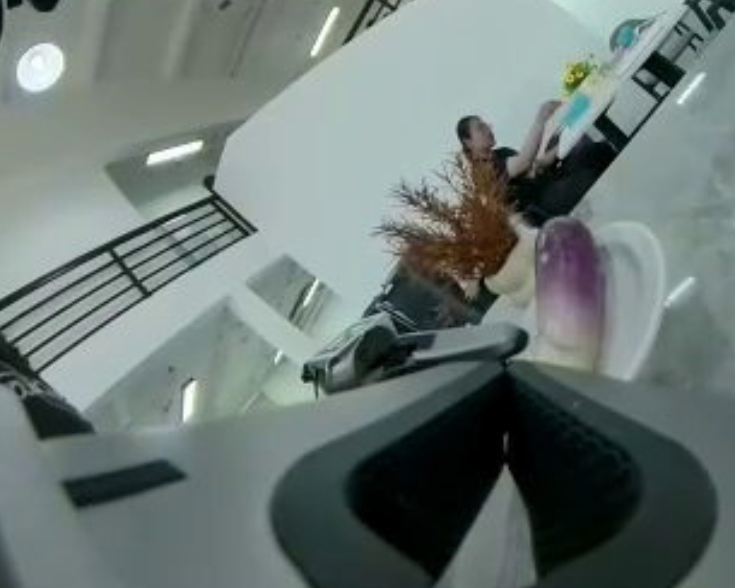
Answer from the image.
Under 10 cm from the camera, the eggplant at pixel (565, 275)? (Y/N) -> N
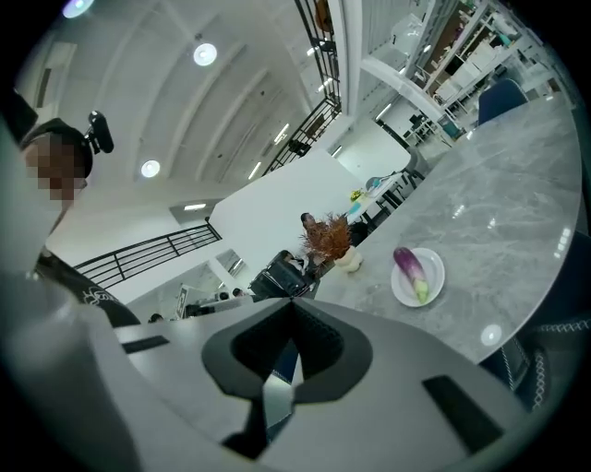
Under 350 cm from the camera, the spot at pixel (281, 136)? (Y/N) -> N
